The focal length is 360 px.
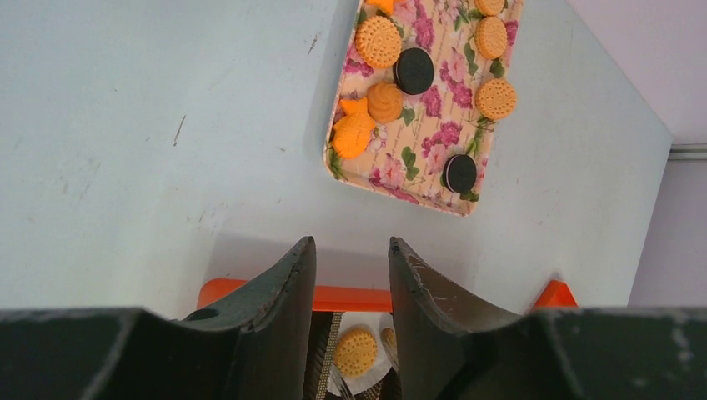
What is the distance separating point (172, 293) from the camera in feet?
0.934

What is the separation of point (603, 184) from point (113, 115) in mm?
703

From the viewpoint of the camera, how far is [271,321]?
0.224 feet

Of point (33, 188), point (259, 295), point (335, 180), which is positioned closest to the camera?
point (259, 295)

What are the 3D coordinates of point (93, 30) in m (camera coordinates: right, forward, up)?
(-0.179, 0.242, 0.117)

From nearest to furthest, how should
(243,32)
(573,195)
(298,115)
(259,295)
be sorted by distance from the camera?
(259,295), (243,32), (298,115), (573,195)

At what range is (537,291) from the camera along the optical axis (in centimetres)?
54.5

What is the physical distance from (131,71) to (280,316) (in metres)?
0.259

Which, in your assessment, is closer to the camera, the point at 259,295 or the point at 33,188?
the point at 259,295

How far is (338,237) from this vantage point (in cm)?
35.7

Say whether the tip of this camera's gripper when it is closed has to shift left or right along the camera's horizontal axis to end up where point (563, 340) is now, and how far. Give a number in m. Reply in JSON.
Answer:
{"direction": "right", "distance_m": 0.020}

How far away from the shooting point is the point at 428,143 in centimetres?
39.9

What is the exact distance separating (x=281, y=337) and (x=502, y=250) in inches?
18.52

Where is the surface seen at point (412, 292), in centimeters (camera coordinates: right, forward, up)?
(1.4, 8.8, -2.2)

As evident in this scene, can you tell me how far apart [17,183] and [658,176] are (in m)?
0.979

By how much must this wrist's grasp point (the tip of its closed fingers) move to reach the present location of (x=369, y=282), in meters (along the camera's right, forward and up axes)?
(0.017, 0.233, -0.068)

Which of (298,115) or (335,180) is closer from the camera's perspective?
(298,115)

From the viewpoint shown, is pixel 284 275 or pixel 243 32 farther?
pixel 243 32

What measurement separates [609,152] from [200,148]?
25.92 inches

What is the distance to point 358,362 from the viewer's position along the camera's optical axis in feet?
1.196

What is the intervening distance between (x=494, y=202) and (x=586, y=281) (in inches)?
11.74

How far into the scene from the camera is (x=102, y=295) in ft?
0.853

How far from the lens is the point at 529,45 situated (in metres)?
0.478

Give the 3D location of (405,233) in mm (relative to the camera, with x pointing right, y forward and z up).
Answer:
(56, 401, -36)

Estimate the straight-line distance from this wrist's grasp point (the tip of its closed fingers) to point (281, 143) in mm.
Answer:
193

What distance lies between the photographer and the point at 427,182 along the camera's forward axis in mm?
405

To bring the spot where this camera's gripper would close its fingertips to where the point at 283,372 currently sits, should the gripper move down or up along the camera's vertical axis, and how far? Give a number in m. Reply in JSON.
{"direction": "down", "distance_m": 0.020}
